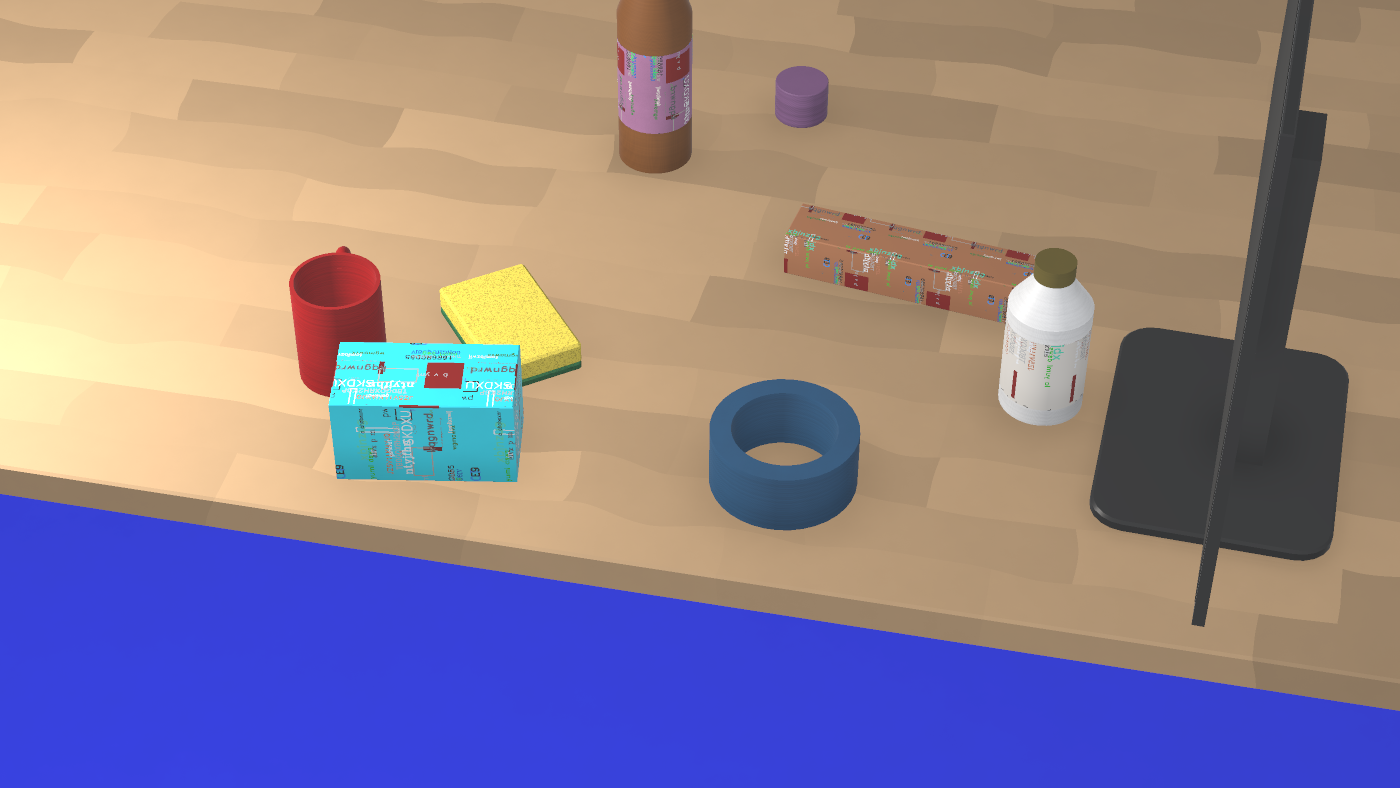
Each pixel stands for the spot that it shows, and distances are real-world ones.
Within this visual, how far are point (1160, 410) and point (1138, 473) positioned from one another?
0.235ft

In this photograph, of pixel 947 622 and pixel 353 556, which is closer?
pixel 947 622

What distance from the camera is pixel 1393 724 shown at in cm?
295.8

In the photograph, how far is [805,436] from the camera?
195.8cm

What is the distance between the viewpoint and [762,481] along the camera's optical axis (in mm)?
1872

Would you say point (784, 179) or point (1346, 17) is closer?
point (784, 179)

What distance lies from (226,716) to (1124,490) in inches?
53.29

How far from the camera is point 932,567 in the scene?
1872mm

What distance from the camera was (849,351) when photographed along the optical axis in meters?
2.04

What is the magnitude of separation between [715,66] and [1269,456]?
2.097 ft

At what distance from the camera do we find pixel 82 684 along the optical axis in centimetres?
299.1

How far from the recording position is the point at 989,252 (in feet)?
6.80

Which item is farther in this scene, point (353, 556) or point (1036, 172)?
point (353, 556)

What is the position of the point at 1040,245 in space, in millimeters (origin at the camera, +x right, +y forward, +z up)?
(269, 2142, 118)

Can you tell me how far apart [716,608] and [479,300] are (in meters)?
1.10

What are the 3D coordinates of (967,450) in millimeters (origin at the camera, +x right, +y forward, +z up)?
(194, 1962, -41)

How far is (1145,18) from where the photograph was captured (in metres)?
2.38
